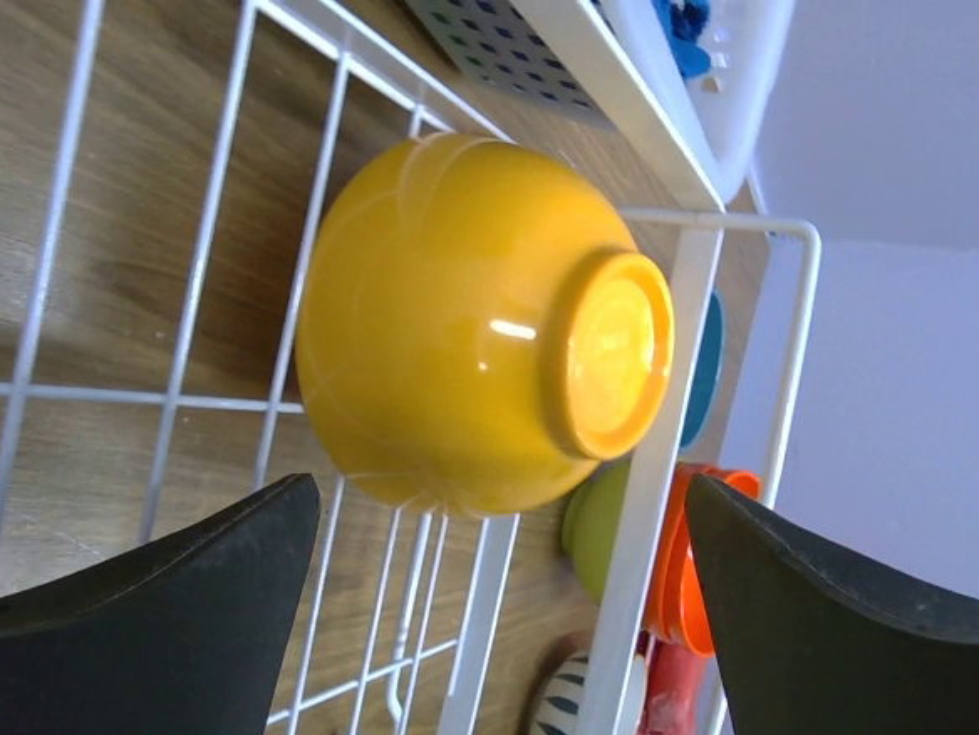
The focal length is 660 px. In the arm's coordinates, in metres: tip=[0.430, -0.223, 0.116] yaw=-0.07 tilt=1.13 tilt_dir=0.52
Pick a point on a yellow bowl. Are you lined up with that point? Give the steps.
Yellow bowl: at (483, 336)
Where the gripper would land, going straight down: (416, 471)
Gap right in the image ≈ 0.005 m
Gap up in the image ≈ 0.035 m
Image right, in the arm's axes = (cos(yaw), sin(yaw)) = (cos(-0.07), sin(-0.07)) = (0.998, -0.070)
Image up, in the arm's axes = (-sin(yaw), cos(yaw)) = (0.070, 0.998)
Move = gap right × image right + gap up × image up = 0.005 × (0.998, -0.070) + 0.035 × (0.070, 0.998) = (0.007, 0.035) m
Target = tip + move = (0.430, -0.223) + (0.007, 0.035) = (0.437, -0.188) m
Length of the move = √(0.007² + 0.035²) = 0.036 m
Lined up (within 0.02 m)? 0.036 ≥ 0.02, so no
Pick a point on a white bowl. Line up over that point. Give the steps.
White bowl: at (559, 705)
Where the gripper would land, going straight down: (416, 471)
Gap right in the image ≈ 0.174 m
Gap up in the image ≈ -0.241 m
Image right, in the arm's axes = (cos(yaw), sin(yaw)) = (cos(-0.07), sin(-0.07)) = (0.998, -0.070)
Image up, in the arm's axes = (-sin(yaw), cos(yaw)) = (0.070, 0.998)
Move = gap right × image right + gap up × image up = 0.174 × (0.998, -0.070) + (-0.241) × (0.070, 0.998) = (0.157, -0.253) m
Target = tip + move = (0.430, -0.223) + (0.157, -0.253) = (0.587, -0.476) m
Length of the move = √(0.157² + (-0.253)²) = 0.298 m
Lined up to begin with (within 0.02 m)? 0.298 ≥ 0.02, so no
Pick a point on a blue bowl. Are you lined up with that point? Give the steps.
Blue bowl: at (714, 351)
Where the gripper would land, going straight down: (416, 471)
Gap right in the image ≈ 0.375 m
Gap up in the image ≈ -0.058 m, ignoring height (the point only appears above the landing spot because of the viewpoint)
Image right, in the arm's axes = (cos(yaw), sin(yaw)) = (cos(-0.07), sin(-0.07)) = (0.998, -0.070)
Image up, in the arm's axes = (-sin(yaw), cos(yaw)) = (0.070, 0.998)
Move = gap right × image right + gap up × image up = 0.375 × (0.998, -0.070) + (-0.058) × (0.070, 0.998) = (0.370, -0.084) m
Target = tip + move = (0.430, -0.223) + (0.370, -0.084) = (0.800, -0.307) m
Length of the move = √(0.370² + (-0.084)²) = 0.379 m
Lined up (within 0.02 m)? 0.379 ≥ 0.02, so no
